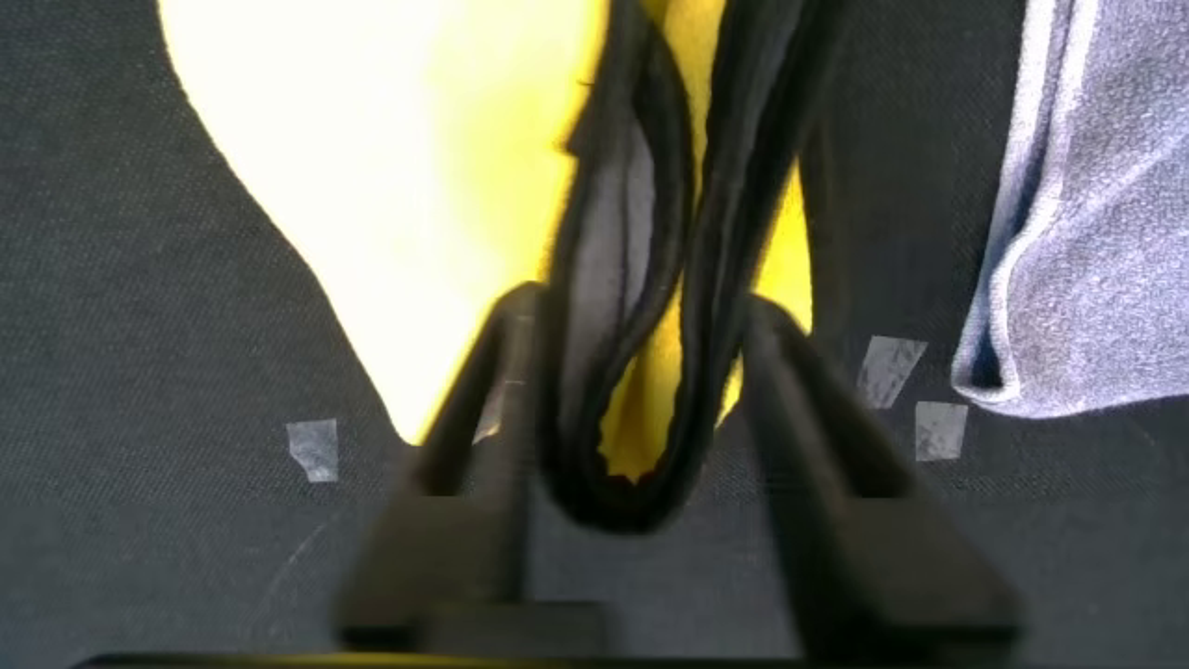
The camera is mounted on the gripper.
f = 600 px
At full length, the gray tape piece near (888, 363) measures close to 26 mm.
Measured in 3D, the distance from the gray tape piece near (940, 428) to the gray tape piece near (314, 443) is 230 mm.
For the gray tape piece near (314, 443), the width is 17 mm.
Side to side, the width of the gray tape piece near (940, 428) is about 18 mm.
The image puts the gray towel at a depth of 191 mm.
